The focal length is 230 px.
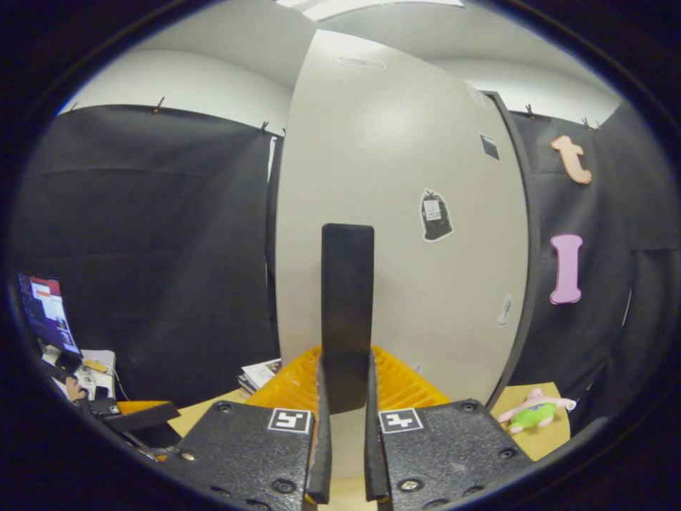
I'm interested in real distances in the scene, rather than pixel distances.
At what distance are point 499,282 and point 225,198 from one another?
3.641ft

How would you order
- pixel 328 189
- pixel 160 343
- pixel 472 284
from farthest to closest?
pixel 160 343
pixel 472 284
pixel 328 189

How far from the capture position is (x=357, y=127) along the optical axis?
0.545 feet

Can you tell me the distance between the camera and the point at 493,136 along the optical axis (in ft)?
0.800

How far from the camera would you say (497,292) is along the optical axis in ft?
0.799

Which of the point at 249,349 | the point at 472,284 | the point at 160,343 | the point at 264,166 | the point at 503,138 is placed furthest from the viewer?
the point at 264,166

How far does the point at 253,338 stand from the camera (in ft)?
3.266

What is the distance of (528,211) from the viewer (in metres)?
0.265

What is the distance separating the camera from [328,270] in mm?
121

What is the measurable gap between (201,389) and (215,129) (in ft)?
4.834

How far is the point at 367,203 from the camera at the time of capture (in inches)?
6.65

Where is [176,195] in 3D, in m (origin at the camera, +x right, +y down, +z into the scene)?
(-0.722, -0.304, 0.779)

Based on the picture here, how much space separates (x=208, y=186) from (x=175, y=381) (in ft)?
3.440

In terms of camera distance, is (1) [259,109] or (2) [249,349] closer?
(2) [249,349]

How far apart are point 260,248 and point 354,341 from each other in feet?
3.479

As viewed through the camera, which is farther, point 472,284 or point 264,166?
point 264,166

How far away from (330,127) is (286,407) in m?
0.210

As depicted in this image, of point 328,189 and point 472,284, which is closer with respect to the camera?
point 328,189

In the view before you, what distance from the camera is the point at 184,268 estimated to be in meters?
0.809

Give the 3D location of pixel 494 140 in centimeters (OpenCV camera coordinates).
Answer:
(23.4, -20.3, 24.5)

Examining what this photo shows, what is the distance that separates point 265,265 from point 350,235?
1.058m

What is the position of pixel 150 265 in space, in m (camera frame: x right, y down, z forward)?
(-0.786, 0.042, 0.695)

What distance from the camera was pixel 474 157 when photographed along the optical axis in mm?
219
